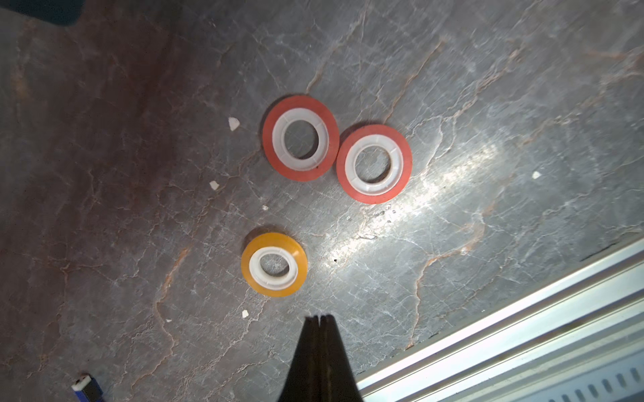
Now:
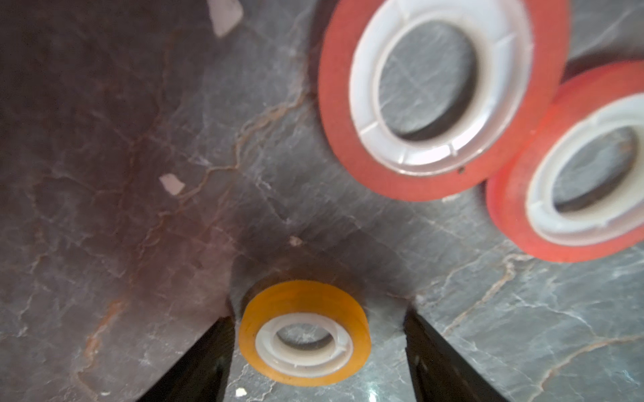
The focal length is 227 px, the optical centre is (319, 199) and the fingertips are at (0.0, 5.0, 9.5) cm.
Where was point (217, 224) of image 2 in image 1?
[231, 202]
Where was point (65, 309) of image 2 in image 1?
[159, 256]
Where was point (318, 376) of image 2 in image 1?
[283, 287]
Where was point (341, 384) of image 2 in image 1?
[301, 301]
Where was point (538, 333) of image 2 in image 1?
[396, 254]
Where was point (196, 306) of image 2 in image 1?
[221, 249]
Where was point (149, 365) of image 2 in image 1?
[195, 294]
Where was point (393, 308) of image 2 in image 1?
[316, 242]
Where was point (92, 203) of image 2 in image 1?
[181, 196]
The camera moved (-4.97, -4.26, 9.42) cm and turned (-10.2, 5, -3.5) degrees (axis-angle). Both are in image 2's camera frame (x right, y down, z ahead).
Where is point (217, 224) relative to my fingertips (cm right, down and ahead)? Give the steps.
Same point in image 1: (231, 202)
Lens distortion: small
With the camera's turn undone = (231, 202) rotated by (10.2, -5, 3.5) degrees = (207, 154)
Parallax in y = 154 - 224 = -70 px
Pixels from centre = 154 - 199 = -45 px
Depth = (focal length * move down - pixels from centre * move ahead) / parallax = (227 * (-4.26) - (-45) * 9.42) / (-70) = (-967.02 - (-423.9)) / (-70) = -543.12 / (-70) = 7.8 cm
Right of the camera = (x - centre x) * depth / focal length = (217 - 319) * 7.8 / 227 = -3.5 cm
Down from the camera = (y - centre y) * depth / focal length = (224 - 199) * 7.8 / 227 = 0.9 cm
From the fingertips = (right, down, depth) - fingertips = (-3.5, 0.9, 7.8) - (0.0, 5.0, 9.5) = (-3.5, -4.1, -1.7) cm
Between the fingers? no
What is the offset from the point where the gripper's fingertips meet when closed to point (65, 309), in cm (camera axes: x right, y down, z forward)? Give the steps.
Same point in image 1: (159, 256)
Lens distortion: small
With the camera's turn undone = (159, 256) rotated by (10.2, -5, 3.5) degrees = (130, 206)
Parallax in y = 206 - 309 = -103 px
Pixels from centre = 206 - 199 = 7 px
Depth = (focal length * move down - pixels from centre * move ahead) / parallax = (227 * (-4.26) - 7 * 9.42) / (-103) = (-967.02 - 65.94) / (-103) = -1032.96 / (-103) = 10.0 cm
Right of the camera ~ -11.3 cm
Down from the camera ~ 4.6 cm
From the fingertips = (right, down, depth) - fingertips = (-11.3, 4.6, 10.0) - (0.0, 5.0, 9.5) = (-11.3, -0.4, 0.5) cm
Between the fingers? no
